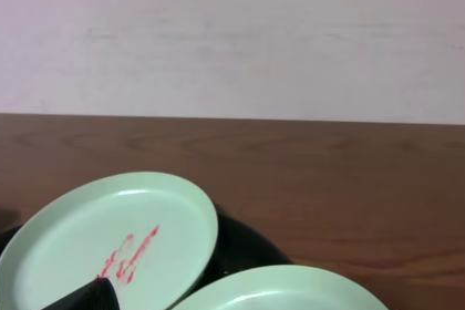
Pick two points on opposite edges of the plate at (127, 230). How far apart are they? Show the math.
True size ≈ 17.9 cm
Opposite edges: (9, 242), (208, 260)
Apparent size = √((208 − 9)² + (260 − 242)²) = 200 px
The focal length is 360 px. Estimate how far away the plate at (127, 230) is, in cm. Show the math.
Depth = focal length × true size ÷ apparent size = 360 × 17.9 ÷ 200 = 32.2 cm
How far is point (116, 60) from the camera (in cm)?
59.6
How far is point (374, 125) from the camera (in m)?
0.598
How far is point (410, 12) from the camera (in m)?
0.517
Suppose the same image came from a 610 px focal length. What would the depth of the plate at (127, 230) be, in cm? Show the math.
Depth = focal length × true size ÷ apparent size = 610 × 17.9 ÷ 200 = 54.6 cm
